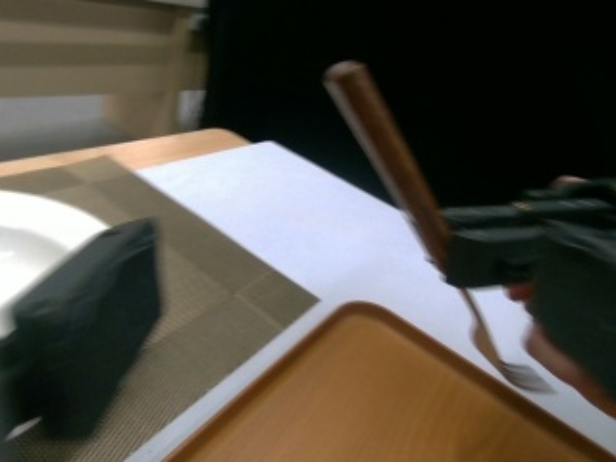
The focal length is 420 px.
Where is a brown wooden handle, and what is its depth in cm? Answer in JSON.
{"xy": [349, 81], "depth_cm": 13.3}
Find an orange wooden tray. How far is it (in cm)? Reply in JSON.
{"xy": [372, 395], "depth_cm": 28.2}
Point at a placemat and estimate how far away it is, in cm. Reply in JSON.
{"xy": [231, 301], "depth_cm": 32.9}
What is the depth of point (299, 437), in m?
0.243
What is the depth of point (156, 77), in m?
1.762
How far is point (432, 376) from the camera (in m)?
0.309
